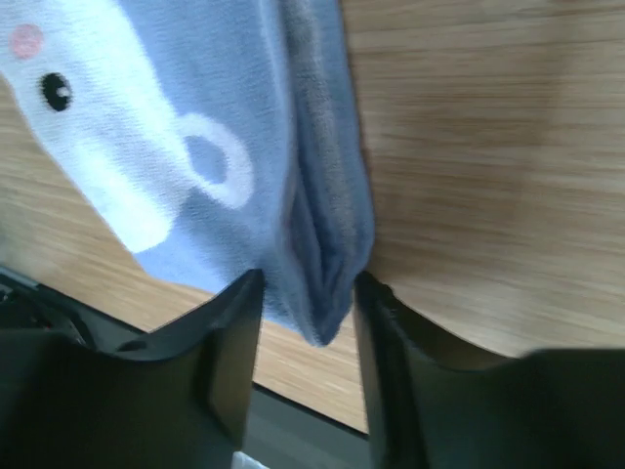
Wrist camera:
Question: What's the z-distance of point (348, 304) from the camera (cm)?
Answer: 14.1

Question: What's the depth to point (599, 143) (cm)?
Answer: 8.9

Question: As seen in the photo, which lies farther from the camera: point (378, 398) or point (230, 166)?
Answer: point (230, 166)

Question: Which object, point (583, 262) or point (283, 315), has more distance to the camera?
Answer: point (283, 315)

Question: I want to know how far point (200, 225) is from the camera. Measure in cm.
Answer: 15.3

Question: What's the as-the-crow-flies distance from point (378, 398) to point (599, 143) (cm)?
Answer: 7.9

